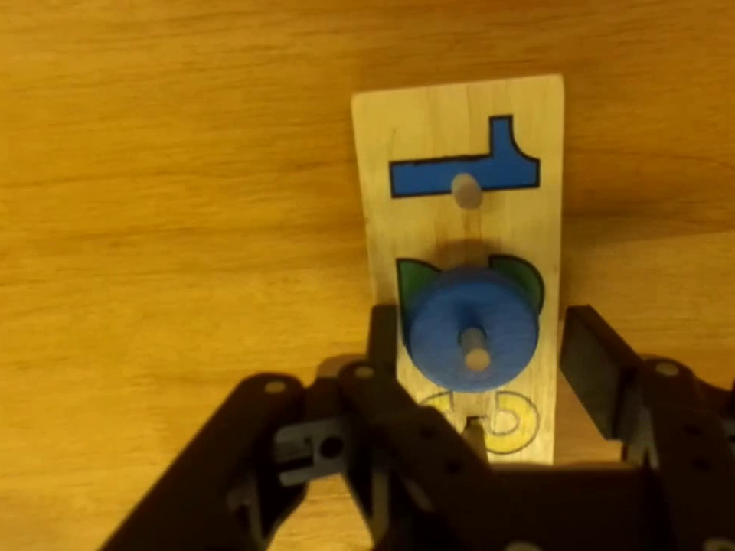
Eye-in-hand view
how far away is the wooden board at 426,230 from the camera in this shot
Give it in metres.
Approximately 0.156 m.
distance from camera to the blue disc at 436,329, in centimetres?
Looks like 15.3 cm.
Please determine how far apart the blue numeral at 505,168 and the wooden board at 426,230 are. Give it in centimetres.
approx 2.7 cm
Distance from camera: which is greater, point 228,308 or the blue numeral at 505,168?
Point 228,308, by depth.
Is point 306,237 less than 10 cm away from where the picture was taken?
no
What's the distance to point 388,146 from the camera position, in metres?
Looks like 0.148 m.
